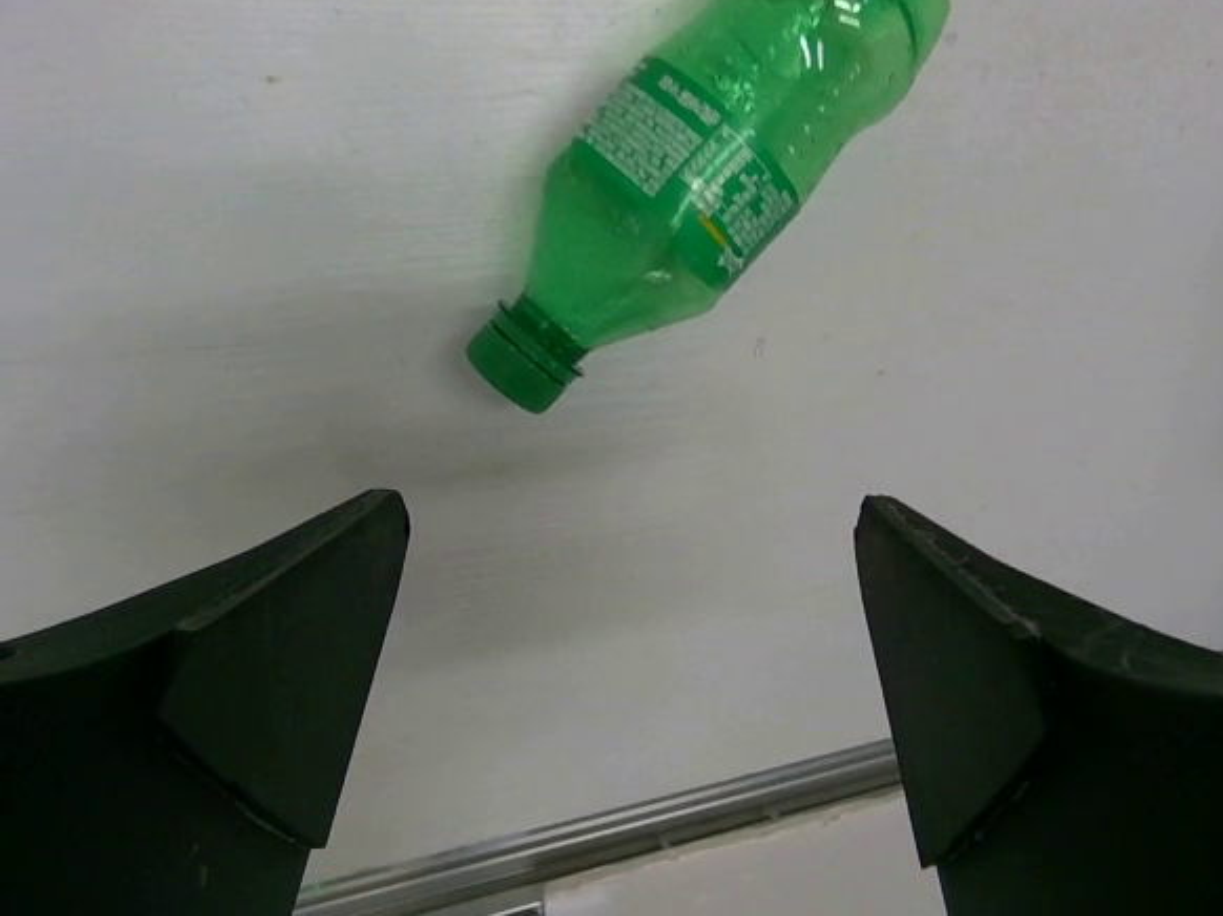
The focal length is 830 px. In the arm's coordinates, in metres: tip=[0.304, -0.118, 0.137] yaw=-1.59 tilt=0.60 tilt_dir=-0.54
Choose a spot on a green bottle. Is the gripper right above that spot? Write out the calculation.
Green bottle: pixel (698, 160)
Spot straight below the gripper: (536, 371)
Offset right in the picture ≈ 0.040 m
Offset up in the picture ≈ 0.056 m
Picture right, in the arm's axes = (cos(yaw), sin(yaw)) = (cos(-1.59), sin(-1.59)) = (-0.019, -1.000)
Picture up, in the arm's axes = (-sin(yaw), cos(yaw)) = (1.000, -0.019)
Move = offset right × picture right + offset up × picture up = 0.040 × (-0.019, -1.000) + 0.056 × (1.000, -0.019) = (0.055, -0.041) m
Target = tip + move = (0.304, -0.118) + (0.055, -0.041) = (0.359, -0.159) m
Distance to move = √(0.055² + (-0.041)²) = 0.069 m
Lined up (within 0.02 m)? 0.069 ≥ 0.02, so no
